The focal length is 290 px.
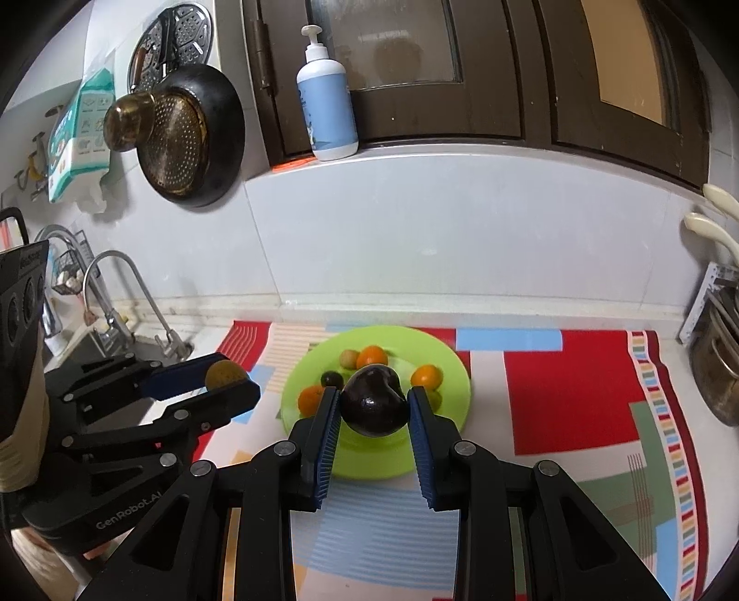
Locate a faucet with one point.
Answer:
(115, 334)

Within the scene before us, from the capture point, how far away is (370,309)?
40.1 centimetres

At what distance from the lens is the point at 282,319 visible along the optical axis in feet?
1.460

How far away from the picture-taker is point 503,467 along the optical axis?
0.225 feet

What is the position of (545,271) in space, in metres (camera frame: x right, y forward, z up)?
(0.221, 0.316, 0.061)

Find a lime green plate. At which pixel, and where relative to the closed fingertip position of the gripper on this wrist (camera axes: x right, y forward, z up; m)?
(453, 370), offset (0.092, 0.191, -0.025)

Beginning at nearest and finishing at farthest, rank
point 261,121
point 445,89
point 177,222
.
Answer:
point 445,89
point 261,121
point 177,222

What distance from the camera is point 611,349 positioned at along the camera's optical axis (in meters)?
0.301

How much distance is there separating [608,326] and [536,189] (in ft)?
0.763

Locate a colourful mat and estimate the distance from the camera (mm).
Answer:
(573, 393), 275 mm

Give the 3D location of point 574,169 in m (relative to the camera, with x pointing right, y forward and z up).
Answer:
(0.226, 0.228, 0.166)

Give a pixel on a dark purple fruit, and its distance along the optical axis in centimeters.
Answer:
(375, 400), 10.4 centimeters

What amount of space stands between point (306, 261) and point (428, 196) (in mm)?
191

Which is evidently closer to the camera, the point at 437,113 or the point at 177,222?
the point at 437,113

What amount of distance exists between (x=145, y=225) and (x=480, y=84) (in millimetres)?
607

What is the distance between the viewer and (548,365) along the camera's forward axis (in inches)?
12.43

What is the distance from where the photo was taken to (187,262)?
0.437m

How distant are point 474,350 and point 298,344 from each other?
25.3cm

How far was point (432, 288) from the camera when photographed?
372 millimetres

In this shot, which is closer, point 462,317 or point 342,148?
point 342,148

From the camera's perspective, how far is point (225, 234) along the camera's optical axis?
15.04 inches
